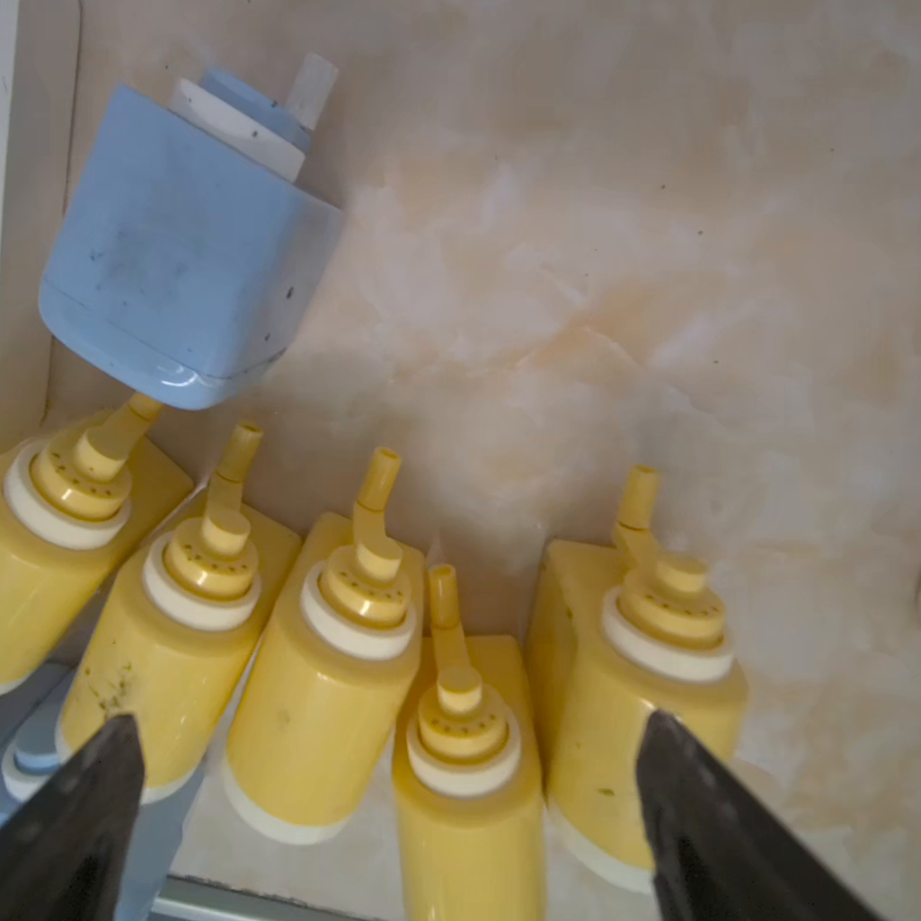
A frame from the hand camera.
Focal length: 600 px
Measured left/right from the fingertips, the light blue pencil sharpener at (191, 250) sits 2.0 inches left.
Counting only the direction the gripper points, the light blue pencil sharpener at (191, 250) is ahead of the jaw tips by 3.4 inches.
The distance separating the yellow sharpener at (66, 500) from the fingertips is 4.9 inches.
